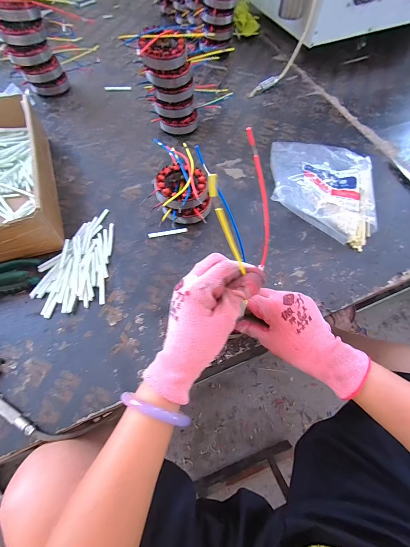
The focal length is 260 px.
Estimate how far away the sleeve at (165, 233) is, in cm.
45.2
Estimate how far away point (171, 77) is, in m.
0.481
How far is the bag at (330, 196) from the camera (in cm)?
48.1
